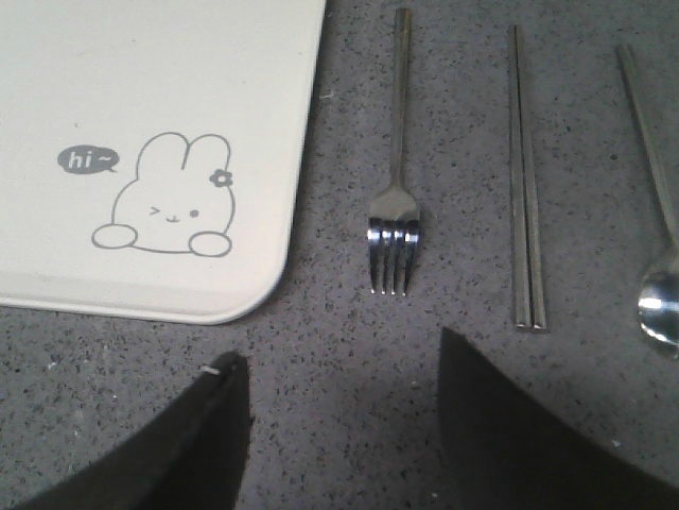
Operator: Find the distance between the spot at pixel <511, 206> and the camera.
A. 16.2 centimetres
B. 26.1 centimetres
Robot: B
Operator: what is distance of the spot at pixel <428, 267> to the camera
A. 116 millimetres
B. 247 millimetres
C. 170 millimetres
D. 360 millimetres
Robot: B
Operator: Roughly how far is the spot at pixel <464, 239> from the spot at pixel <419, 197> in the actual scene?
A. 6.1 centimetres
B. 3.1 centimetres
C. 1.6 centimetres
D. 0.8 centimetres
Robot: B
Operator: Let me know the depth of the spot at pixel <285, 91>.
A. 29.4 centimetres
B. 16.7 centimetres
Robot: A
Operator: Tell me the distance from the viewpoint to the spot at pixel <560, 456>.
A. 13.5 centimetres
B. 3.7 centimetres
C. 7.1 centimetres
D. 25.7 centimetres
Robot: C
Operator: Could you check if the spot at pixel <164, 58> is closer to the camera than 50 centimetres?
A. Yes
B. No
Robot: A
